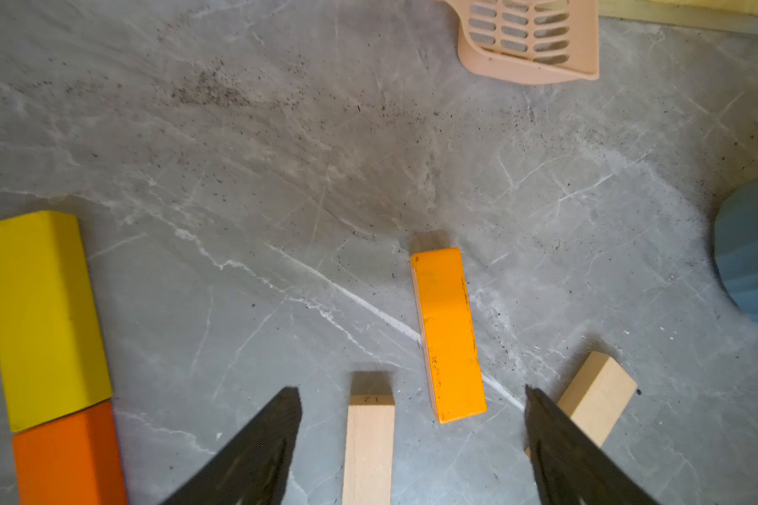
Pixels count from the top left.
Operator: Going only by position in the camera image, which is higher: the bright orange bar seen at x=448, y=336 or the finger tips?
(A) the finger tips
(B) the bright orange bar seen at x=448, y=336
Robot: B
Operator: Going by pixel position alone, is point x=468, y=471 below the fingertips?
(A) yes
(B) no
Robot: A
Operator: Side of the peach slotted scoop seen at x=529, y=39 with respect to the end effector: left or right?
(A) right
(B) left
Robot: A
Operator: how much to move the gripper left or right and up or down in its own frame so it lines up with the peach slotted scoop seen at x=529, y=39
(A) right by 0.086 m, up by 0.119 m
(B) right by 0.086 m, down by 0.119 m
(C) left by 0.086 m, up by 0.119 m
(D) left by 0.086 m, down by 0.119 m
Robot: A
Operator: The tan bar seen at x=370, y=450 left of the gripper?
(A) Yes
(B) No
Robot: A
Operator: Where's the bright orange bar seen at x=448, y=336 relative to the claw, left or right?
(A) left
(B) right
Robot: B
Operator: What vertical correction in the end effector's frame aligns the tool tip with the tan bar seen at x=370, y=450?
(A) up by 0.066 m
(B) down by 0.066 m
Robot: B
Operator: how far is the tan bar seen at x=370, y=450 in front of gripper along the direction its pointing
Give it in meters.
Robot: 0.023 m.
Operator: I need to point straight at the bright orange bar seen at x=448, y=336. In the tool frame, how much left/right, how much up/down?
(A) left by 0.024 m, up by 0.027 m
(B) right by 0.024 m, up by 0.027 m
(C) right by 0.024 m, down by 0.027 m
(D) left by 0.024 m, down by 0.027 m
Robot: C
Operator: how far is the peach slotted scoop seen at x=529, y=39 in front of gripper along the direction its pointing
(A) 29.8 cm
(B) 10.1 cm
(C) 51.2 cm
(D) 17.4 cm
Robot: D
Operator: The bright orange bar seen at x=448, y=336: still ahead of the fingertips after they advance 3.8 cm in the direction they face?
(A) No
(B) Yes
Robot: B
